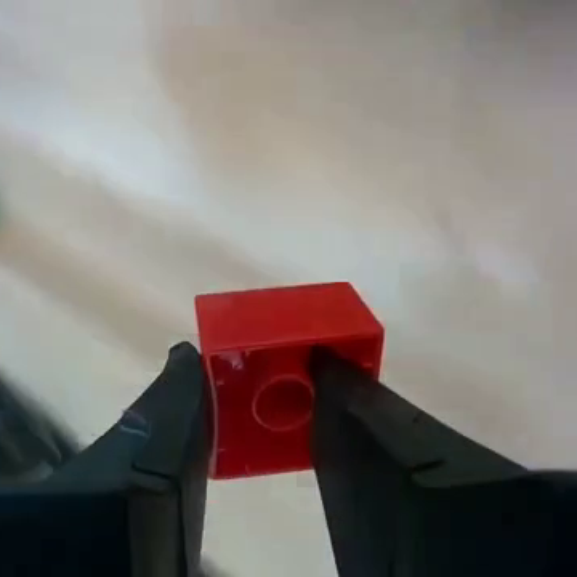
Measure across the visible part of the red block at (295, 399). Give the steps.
True span ≈ 3.6 cm
Edges: (286, 287), (302, 469)
Apparent span = √((302 - 286)² + (469 - 287)²) = 183 px
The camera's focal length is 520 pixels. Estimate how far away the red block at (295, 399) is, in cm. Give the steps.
Distance from the camera = focal length × true span / apparent span = 520 × 3.6 / 183 = 10.2 cm
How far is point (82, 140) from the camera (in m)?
0.288
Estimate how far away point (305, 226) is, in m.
0.219
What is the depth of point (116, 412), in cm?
27.8
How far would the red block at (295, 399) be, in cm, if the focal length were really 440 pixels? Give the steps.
Distance from the camera = focal length × true span / apparent span = 440 × 3.6 / 183 = 8.7 cm
